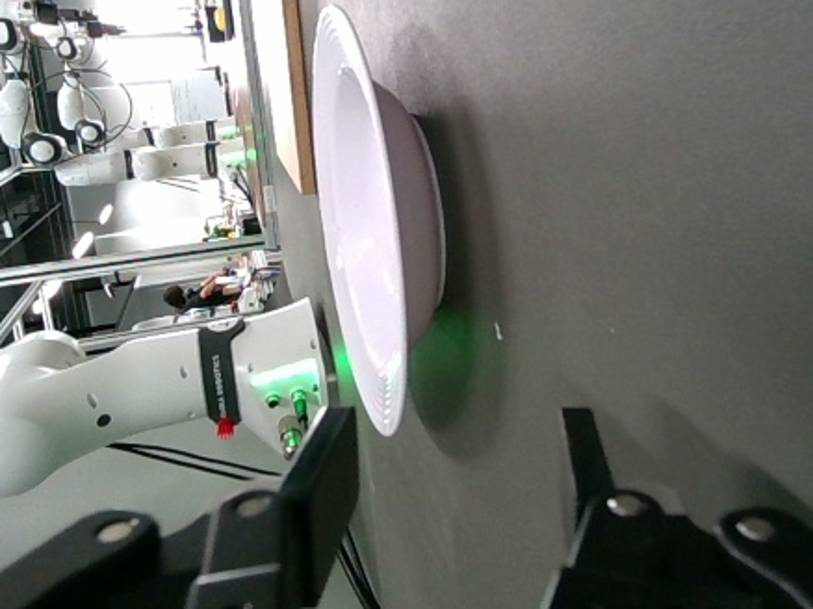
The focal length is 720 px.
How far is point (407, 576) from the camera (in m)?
0.537
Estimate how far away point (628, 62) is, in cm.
17.2
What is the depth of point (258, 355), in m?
0.865
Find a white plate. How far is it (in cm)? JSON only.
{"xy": [366, 207], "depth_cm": 42.1}
